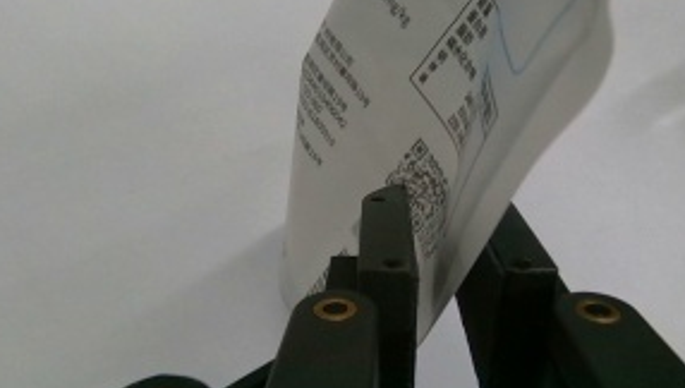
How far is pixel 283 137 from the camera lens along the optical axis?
198 mm

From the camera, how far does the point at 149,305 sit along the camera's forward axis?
15.7 centimetres

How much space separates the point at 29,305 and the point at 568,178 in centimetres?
20.2

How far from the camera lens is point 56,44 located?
19.8 cm

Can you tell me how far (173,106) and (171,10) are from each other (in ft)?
0.160

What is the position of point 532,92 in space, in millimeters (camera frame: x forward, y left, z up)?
(70, -26, 14)

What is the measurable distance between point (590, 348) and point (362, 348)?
0.029 metres

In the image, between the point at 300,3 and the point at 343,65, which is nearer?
the point at 343,65

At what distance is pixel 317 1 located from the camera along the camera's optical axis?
9.46 inches

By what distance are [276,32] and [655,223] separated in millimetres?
183

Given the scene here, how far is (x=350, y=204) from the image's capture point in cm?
13.4

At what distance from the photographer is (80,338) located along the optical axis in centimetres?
14.8

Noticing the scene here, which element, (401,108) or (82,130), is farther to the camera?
(82,130)

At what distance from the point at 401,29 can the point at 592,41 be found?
0.045m

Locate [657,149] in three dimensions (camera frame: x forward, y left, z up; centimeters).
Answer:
(24.2, -15.3, 2.2)

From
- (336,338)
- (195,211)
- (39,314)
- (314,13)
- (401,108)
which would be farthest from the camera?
(314,13)

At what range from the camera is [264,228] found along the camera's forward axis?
0.177m

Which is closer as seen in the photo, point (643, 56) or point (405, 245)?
point (405, 245)

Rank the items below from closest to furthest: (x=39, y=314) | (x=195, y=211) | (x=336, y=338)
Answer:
(x=336, y=338) < (x=39, y=314) < (x=195, y=211)

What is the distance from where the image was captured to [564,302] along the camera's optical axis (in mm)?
73

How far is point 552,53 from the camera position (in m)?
0.067

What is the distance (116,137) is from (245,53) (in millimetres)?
62

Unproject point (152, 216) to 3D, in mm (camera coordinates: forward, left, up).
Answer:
(171, 61, -8)
